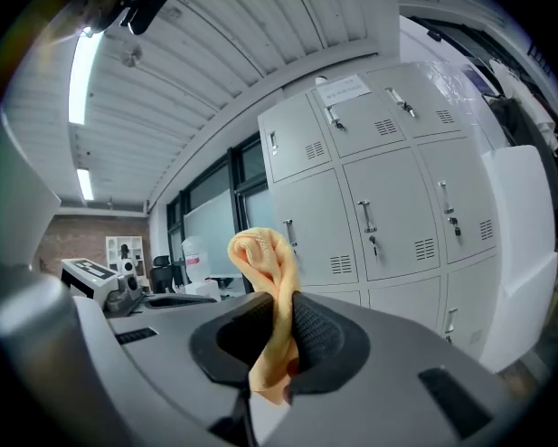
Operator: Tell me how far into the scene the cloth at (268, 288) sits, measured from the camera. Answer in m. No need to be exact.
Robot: 0.10 m
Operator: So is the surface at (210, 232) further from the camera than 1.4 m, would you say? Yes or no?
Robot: Yes
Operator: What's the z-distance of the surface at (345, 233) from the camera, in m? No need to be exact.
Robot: 0.44 m
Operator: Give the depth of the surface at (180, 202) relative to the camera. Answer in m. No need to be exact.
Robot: 2.59 m
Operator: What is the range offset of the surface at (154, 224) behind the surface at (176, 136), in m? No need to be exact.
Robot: 1.32 m
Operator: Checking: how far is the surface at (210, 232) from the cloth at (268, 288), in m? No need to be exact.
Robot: 2.29 m
